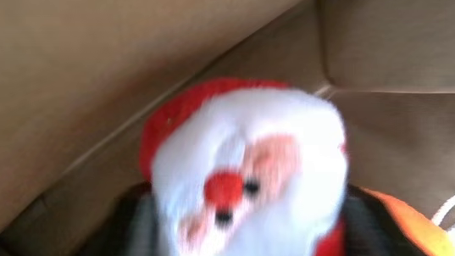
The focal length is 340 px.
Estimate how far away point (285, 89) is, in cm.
9.2
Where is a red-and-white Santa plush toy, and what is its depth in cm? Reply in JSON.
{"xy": [245, 160], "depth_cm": 7.8}
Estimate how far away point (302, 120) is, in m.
0.081
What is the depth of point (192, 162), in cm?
8.0
